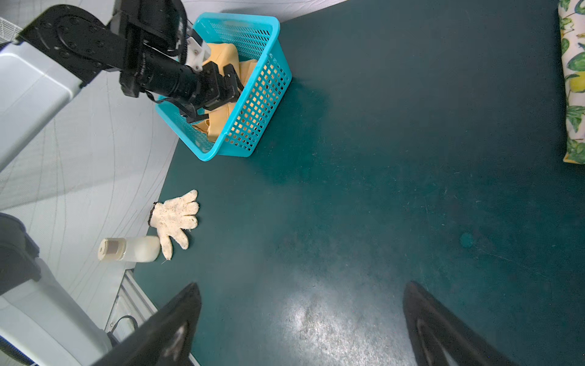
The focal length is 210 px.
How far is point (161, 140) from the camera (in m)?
0.649
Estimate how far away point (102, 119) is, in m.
0.534
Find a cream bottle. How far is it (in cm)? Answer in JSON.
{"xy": [130, 249], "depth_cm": 50.4}
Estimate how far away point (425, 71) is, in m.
0.302
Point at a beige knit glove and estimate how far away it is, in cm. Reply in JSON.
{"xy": [175, 215], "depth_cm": 54.2}
